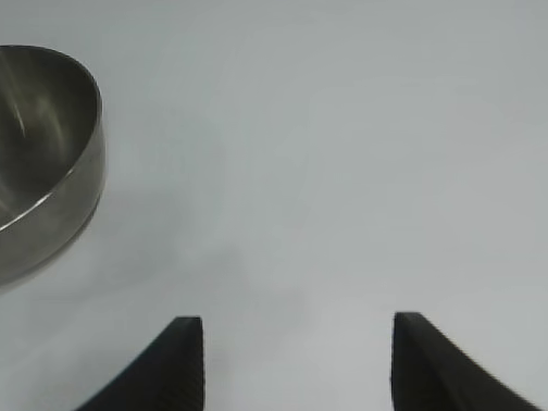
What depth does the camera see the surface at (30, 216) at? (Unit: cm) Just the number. 31.7
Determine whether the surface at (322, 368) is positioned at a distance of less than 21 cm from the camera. no
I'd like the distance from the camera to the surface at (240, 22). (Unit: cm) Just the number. 59.0
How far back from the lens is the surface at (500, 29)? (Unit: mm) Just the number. 558
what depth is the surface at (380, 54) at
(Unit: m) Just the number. 0.539
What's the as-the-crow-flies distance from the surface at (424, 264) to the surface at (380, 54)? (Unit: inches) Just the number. 9.9
